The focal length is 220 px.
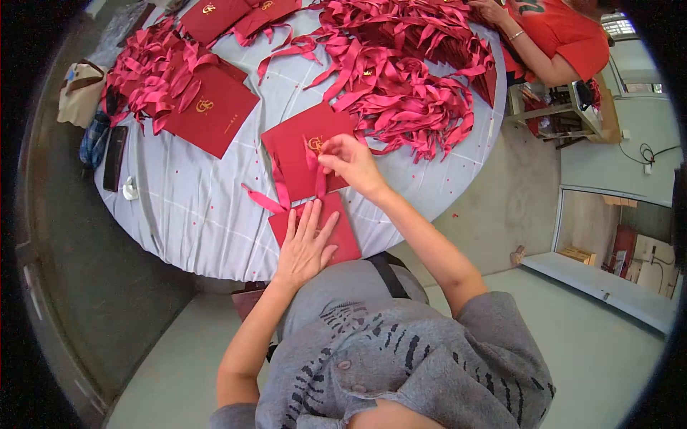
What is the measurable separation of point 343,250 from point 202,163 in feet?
1.095

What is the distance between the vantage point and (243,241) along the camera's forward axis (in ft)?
1.278

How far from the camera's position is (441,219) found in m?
1.374

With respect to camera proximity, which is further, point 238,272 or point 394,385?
point 238,272

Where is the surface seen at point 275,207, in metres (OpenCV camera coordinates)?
(-0.145, -0.018, 0.392)

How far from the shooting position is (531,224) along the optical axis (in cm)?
156.1

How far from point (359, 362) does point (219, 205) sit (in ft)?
1.192

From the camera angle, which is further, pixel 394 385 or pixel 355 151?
pixel 355 151

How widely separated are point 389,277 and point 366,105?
12.38 inches

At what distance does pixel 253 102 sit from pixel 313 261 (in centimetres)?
32.9

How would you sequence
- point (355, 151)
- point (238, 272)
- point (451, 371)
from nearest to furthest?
1. point (451, 371)
2. point (355, 151)
3. point (238, 272)

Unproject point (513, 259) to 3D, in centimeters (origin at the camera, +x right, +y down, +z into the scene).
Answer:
(150.7, 39.5, 164.6)

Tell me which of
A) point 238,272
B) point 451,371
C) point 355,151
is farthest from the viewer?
point 238,272

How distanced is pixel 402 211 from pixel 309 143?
0.648 feet

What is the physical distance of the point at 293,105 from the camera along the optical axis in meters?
0.370

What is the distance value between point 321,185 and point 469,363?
1.151 feet

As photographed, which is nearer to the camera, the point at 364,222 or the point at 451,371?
the point at 451,371

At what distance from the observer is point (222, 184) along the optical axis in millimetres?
366

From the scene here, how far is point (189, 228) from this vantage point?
1.181 ft

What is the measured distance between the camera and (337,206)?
0.407 meters

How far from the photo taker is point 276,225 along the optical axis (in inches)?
15.43

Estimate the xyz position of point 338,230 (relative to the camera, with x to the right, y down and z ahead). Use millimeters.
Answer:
(-27, 25, 420)

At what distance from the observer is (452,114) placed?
42.9cm
